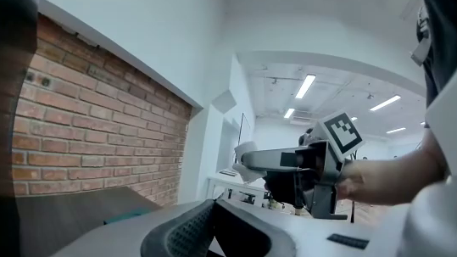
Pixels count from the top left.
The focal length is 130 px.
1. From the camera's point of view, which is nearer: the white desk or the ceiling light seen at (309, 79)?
the white desk
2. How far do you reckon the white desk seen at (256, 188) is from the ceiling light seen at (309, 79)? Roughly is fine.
110 inches
